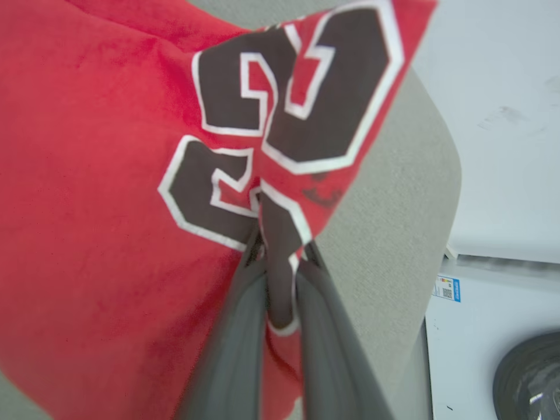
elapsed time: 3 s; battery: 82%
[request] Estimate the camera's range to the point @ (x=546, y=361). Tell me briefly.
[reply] It's 62.9 centimeters away.
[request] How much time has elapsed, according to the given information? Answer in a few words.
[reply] 3 seconds
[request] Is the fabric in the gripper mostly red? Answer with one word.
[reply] Yes
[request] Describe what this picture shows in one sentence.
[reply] A gripper is pinching a piece of red fabric with black, white-outlined markings above a grey surface, with white objects off to the right.
